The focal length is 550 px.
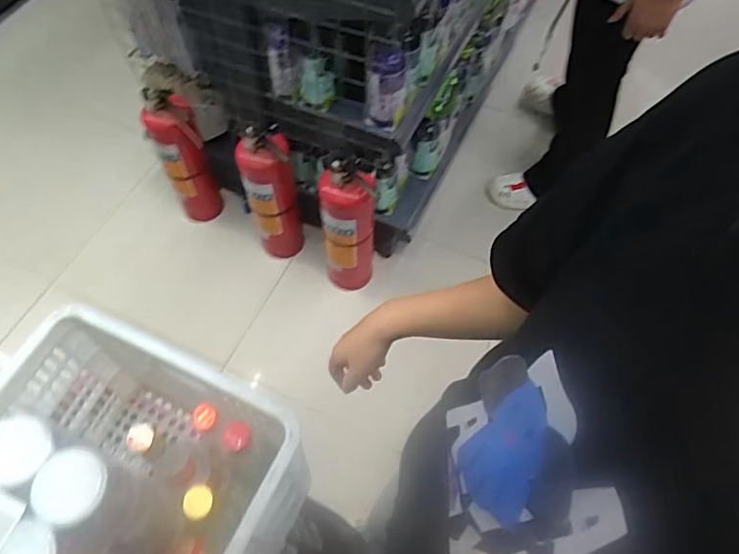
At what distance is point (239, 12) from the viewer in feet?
3.384

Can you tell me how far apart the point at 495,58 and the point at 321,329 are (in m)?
0.962

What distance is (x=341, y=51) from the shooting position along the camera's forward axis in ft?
3.343

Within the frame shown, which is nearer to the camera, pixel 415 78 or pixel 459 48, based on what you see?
pixel 415 78

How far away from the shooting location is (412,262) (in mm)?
1566

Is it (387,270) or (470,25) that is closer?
(470,25)

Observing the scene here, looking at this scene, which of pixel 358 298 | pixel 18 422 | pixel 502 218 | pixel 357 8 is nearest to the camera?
pixel 18 422

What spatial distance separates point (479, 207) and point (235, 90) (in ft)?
3.075

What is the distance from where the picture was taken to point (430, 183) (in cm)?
152.6

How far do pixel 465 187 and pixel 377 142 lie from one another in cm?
65.2

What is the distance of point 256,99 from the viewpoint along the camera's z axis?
4.059 feet

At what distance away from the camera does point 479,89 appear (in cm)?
162.3

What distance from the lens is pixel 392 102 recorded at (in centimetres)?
114.8

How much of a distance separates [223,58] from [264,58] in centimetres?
10.3

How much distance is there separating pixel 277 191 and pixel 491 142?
2.656 feet

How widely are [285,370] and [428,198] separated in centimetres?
62.1

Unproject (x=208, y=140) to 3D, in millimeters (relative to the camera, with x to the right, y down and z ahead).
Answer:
(-449, -380, 1497)

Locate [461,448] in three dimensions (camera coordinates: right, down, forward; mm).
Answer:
(56, 106, 341)

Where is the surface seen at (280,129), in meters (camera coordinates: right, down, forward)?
(-0.204, -0.338, 1.235)

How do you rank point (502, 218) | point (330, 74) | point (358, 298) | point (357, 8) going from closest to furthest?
point (357, 8), point (330, 74), point (358, 298), point (502, 218)

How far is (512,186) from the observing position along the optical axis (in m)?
1.605

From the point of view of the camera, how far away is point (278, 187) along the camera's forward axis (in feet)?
4.247

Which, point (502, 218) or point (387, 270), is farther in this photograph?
point (502, 218)
